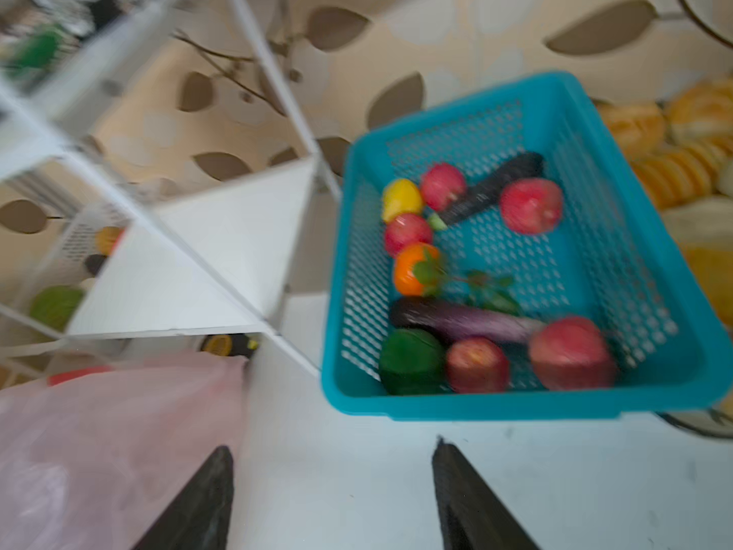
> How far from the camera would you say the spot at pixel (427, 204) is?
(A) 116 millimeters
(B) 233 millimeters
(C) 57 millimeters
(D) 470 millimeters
D
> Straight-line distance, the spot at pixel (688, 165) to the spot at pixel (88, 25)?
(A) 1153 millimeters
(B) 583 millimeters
B
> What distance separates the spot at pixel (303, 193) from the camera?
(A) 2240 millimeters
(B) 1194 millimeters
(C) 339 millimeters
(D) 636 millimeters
C
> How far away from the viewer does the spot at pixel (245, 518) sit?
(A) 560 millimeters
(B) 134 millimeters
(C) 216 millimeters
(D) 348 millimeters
D
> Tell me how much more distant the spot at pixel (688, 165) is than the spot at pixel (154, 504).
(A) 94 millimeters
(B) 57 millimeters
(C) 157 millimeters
A
